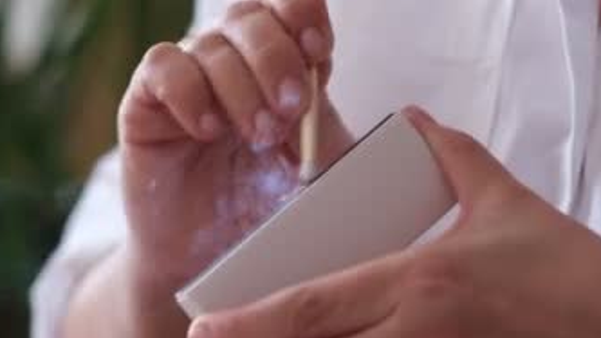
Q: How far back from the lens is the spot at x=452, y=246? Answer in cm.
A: Its depth is about 75.0 centimetres.
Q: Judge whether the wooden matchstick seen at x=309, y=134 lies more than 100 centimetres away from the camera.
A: No
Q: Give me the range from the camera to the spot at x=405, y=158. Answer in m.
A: Roughly 0.768 metres from the viewpoint.
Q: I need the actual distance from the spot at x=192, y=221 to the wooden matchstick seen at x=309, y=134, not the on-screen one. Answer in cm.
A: approx 8.8 centimetres
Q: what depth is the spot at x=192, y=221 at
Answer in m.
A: 0.902 metres from the camera.
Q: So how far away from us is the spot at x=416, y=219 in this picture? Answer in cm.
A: The camera is 77.9 centimetres from the spot at x=416, y=219.
